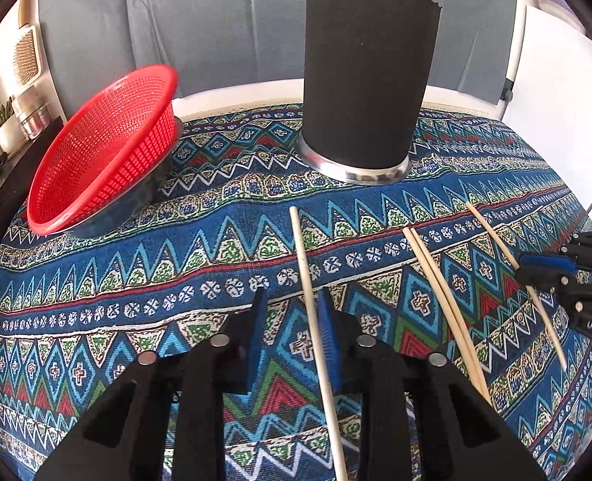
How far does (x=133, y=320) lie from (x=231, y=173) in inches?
5.51

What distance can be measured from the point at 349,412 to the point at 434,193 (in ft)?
0.624

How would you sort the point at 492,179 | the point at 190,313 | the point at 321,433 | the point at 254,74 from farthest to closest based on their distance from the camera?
the point at 254,74
the point at 492,179
the point at 190,313
the point at 321,433

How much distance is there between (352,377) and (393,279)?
88 mm

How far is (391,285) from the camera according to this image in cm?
13.7

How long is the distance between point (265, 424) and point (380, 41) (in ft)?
0.740

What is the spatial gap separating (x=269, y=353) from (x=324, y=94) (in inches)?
6.98

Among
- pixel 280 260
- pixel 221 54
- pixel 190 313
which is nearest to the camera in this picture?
pixel 190 313

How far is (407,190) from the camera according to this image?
7.56 inches

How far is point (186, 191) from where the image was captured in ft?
0.615

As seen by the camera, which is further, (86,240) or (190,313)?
(86,240)

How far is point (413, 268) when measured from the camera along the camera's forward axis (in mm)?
145

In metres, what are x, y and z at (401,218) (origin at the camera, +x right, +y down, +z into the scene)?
(0.081, -0.017, 0.172)

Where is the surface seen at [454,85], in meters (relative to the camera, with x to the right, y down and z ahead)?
(0.429, -0.410, 0.440)

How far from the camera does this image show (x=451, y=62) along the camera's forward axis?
37.8cm

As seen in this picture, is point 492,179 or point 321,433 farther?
point 492,179

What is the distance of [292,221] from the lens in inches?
6.48

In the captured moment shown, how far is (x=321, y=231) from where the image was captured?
0.161m

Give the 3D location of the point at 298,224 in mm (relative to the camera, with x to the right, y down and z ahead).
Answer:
(2, -11, 163)

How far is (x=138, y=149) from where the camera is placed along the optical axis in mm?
117

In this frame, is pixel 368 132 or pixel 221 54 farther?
pixel 221 54

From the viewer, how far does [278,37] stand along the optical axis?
0.299 m

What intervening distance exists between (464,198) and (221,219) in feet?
0.719
